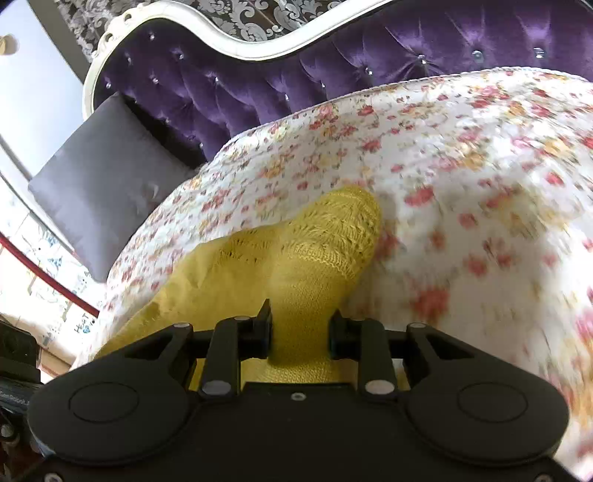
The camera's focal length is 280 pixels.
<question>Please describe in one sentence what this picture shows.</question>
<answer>A black gripper is positioned at a piece of yellow knitted fabric on a bed with a floral cover, a grey cushion and a purple tufted headboard.</answer>
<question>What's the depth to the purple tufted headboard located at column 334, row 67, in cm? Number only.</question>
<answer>40.6</answer>
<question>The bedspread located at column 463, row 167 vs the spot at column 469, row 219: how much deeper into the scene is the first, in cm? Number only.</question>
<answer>3.3</answer>
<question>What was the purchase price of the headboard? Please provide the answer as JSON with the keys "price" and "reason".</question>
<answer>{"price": null, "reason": "The purchase price cannot be determined from the photo."}</answer>
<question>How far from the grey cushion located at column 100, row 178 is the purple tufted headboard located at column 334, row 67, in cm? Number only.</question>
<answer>55.6</answer>
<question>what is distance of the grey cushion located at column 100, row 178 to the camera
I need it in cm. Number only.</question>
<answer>51.1</answer>
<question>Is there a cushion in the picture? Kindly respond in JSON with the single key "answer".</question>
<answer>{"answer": "yes"}</answer>
